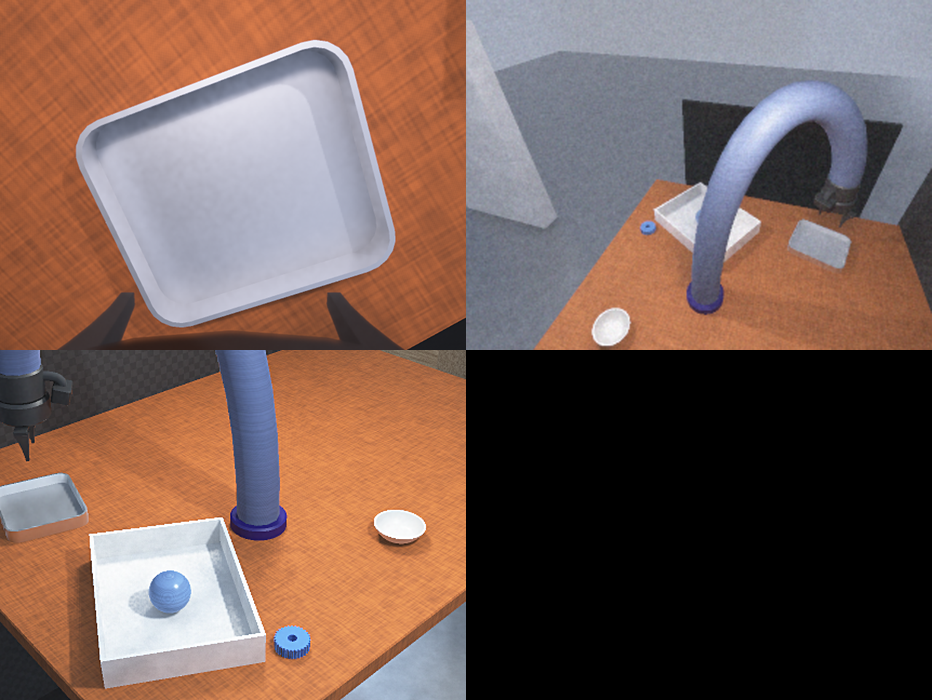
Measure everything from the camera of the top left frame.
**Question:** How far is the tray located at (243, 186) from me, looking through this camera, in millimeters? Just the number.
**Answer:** 199

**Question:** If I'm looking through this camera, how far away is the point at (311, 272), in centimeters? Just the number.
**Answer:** 20.6

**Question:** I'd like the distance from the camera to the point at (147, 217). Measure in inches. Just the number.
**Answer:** 8.0

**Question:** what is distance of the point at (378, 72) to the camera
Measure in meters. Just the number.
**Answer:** 0.185

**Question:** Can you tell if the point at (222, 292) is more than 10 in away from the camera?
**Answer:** No

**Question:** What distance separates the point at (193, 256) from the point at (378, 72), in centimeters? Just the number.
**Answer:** 15.1

